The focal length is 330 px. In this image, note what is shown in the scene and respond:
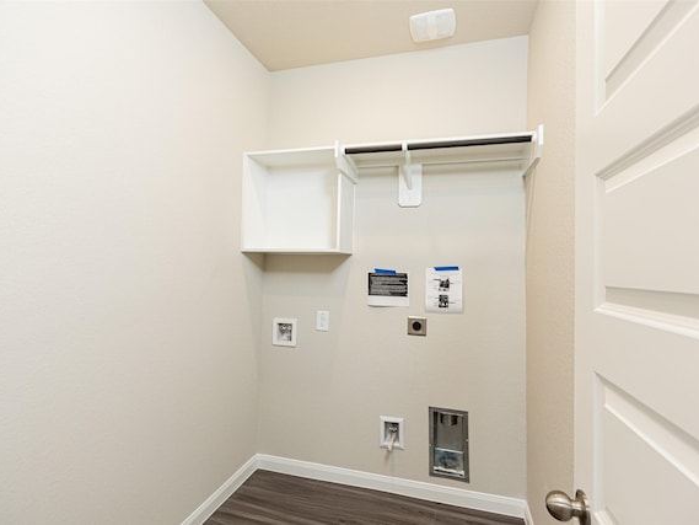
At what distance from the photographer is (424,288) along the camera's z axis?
6.47ft

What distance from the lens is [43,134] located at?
40.4 inches

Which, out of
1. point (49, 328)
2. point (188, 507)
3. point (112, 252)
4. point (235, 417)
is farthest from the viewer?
point (235, 417)

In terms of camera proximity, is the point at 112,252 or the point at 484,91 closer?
the point at 112,252

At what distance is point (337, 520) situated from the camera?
1729 millimetres

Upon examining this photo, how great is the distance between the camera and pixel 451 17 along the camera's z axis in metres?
1.69

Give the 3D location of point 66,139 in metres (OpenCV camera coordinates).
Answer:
(-0.94, -0.41, 1.09)

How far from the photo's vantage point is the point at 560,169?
3.99 ft

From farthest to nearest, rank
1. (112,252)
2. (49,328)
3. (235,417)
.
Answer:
1. (235,417)
2. (112,252)
3. (49,328)

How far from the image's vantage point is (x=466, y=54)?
6.32ft

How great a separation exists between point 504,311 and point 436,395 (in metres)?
0.62

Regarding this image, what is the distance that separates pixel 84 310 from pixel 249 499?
4.74 feet

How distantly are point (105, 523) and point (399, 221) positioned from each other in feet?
6.26

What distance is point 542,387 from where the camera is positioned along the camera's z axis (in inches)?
56.3

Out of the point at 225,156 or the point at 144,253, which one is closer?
the point at 144,253

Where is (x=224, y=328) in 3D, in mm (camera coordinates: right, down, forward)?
(-711, 376, 1865)

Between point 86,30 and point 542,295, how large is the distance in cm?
202

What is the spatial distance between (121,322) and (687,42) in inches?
64.8

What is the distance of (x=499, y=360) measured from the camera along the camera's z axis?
6.07 ft

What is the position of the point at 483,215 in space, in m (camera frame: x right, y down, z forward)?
(0.78, -0.27, 1.91)

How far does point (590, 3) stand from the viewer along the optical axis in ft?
2.19

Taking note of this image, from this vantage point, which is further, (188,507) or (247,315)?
(247,315)

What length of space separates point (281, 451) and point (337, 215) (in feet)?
5.18
